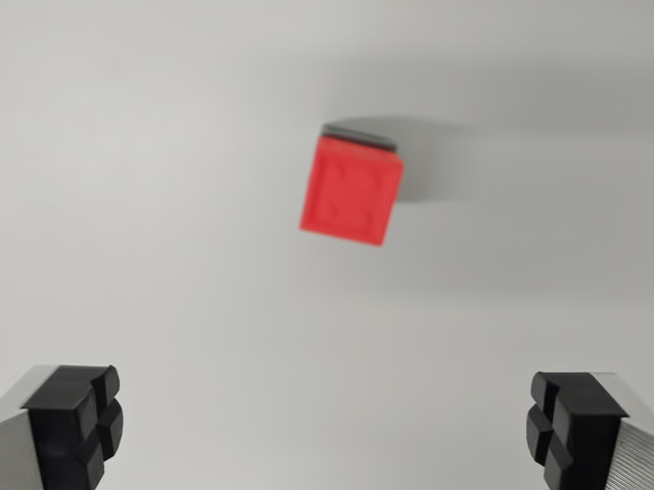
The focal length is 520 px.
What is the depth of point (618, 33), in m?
0.39
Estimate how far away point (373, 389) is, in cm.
47.2
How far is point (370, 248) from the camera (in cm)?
43.5
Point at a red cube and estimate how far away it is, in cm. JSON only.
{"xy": [355, 178], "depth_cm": 31.5}
